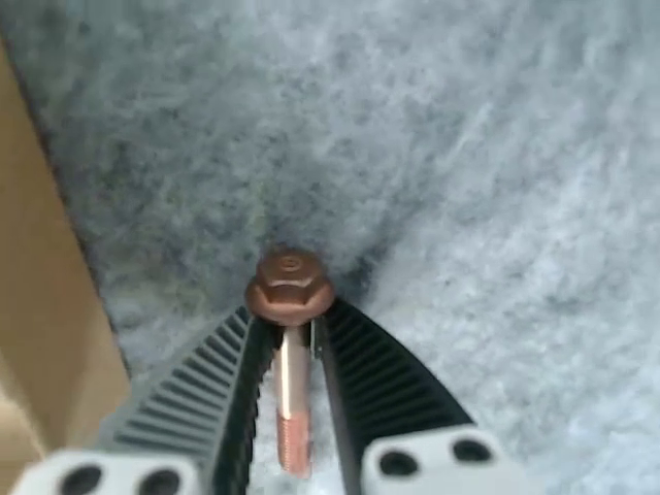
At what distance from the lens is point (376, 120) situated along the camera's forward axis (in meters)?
0.086

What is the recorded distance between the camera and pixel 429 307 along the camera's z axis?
0.359ft

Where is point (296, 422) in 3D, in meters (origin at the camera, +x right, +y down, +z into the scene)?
(-0.008, 0.044, 0.120)

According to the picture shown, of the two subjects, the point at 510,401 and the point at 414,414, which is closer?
the point at 414,414

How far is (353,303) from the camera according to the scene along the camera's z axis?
0.107 m

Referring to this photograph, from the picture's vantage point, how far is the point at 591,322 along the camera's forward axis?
0.115 meters

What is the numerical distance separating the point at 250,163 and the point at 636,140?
0.076 meters

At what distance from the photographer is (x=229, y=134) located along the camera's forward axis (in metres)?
0.086

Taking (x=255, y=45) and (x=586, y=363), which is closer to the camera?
(x=255, y=45)

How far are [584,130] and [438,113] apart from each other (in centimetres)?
2.9

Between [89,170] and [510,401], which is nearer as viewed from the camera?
[89,170]

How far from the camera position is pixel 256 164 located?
3.52 inches

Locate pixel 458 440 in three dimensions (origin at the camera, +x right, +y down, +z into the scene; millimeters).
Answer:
(21, 31, 77)

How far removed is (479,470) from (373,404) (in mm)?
23

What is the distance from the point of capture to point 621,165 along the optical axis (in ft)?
0.309

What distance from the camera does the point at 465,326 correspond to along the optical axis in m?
0.113

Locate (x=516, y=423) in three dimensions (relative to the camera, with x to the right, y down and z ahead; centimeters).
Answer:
(5.3, 4.9, 13.2)

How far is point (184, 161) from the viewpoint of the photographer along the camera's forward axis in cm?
8.8

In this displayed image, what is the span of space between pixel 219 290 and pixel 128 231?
0.074ft

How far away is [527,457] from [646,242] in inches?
2.95
